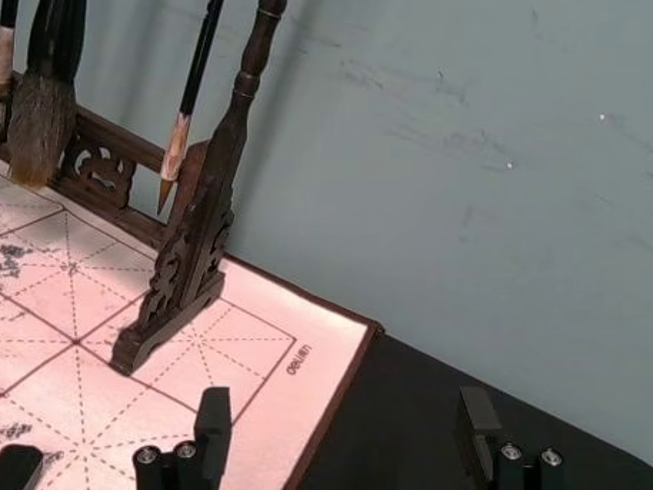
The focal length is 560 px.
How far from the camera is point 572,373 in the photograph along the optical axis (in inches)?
15.48

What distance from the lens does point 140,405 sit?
28.8 cm

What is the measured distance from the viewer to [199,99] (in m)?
0.412

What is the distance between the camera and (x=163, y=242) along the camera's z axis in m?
0.313

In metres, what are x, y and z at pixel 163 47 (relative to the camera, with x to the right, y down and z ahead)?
(-0.120, -0.145, 0.407)

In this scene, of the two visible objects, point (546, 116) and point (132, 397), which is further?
point (546, 116)

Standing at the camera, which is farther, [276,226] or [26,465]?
[276,226]

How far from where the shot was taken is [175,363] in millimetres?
320

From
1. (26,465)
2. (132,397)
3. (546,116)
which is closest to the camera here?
(26,465)

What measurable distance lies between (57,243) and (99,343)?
9.9 centimetres

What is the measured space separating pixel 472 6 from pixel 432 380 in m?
0.242

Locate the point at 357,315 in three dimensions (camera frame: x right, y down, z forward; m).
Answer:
(0.023, 0.051, 0.413)

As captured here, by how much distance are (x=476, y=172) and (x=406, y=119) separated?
5.8 centimetres

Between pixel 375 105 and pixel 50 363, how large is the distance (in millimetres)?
250

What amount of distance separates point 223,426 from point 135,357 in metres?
0.163

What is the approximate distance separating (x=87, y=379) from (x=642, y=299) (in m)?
0.339

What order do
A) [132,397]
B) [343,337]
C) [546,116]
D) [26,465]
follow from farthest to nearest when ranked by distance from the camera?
[343,337] > [546,116] > [132,397] > [26,465]

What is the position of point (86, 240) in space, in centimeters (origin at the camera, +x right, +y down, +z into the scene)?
(-16.7, -0.3, 38.8)

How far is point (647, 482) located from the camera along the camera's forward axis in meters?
0.363

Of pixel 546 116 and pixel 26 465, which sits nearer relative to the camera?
pixel 26 465

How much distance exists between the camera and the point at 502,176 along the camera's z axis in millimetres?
366

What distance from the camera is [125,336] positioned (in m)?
0.297

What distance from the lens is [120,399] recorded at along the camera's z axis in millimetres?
286
